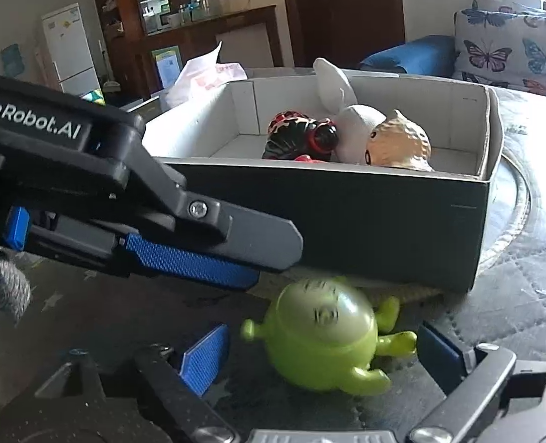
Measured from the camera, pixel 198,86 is 513 mm away.
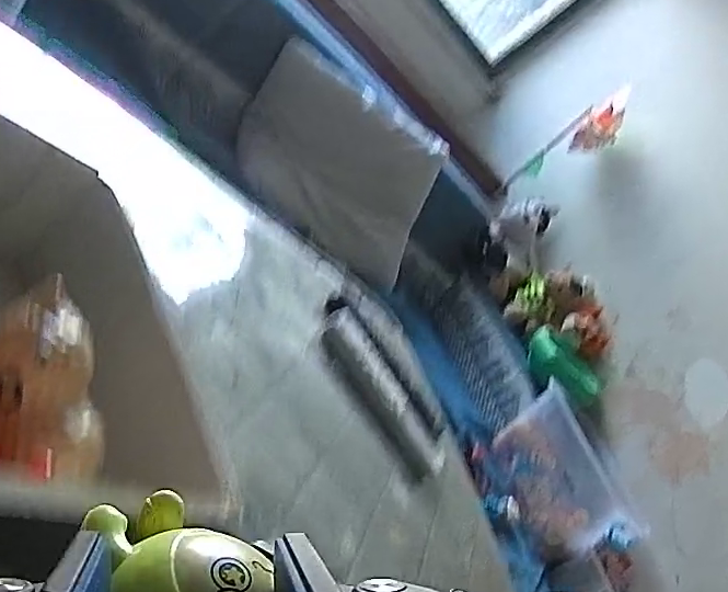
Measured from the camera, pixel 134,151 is 595 mm away.
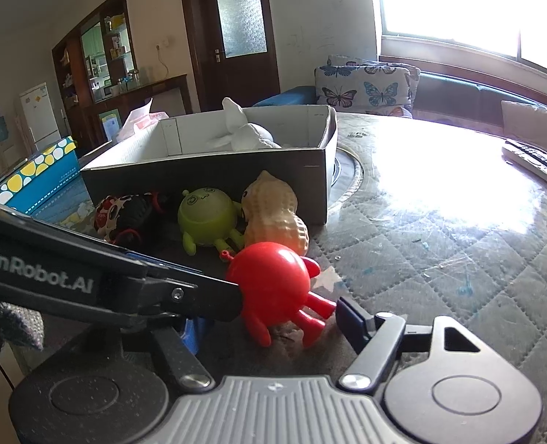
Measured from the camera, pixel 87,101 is 3386 mm away.
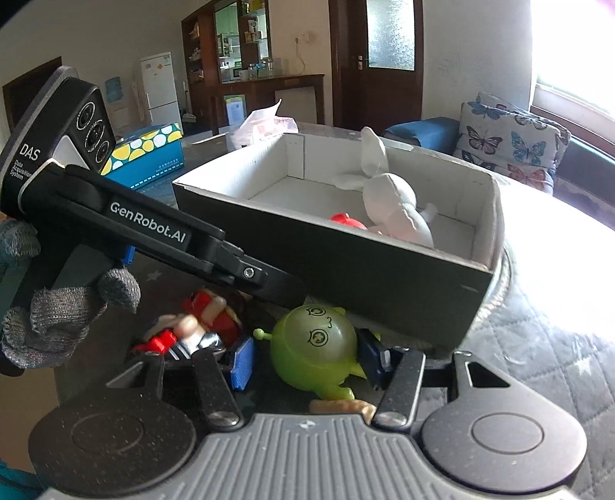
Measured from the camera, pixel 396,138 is 1195 mm away.
